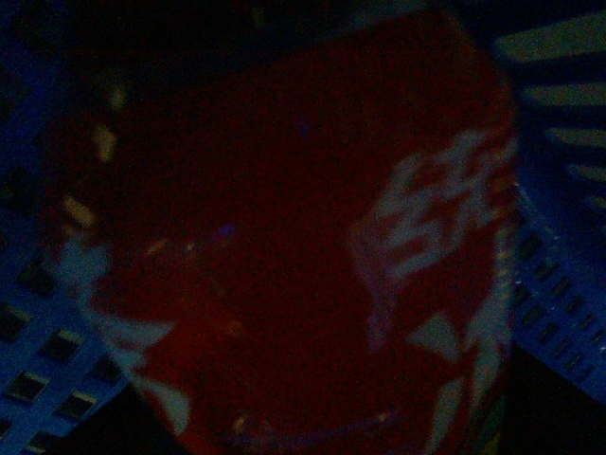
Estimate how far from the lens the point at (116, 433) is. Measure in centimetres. Around 6.4 cm.
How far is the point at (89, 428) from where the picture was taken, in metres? Around 0.063 m.
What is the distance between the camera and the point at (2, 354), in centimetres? Around 8.9 cm.
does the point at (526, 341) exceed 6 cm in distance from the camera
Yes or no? Yes.
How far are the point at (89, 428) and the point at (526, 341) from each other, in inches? Around 5.5 in.
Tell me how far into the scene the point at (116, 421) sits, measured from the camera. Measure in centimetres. Around 6.7 cm.
